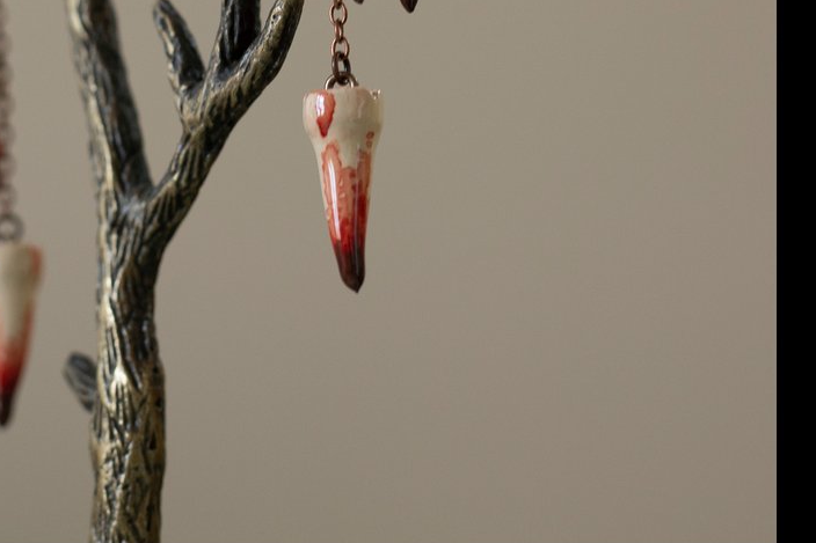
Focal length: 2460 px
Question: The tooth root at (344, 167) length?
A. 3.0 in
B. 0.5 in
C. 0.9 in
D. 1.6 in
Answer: C

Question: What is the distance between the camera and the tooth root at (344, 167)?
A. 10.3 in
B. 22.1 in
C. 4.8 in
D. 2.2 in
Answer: A

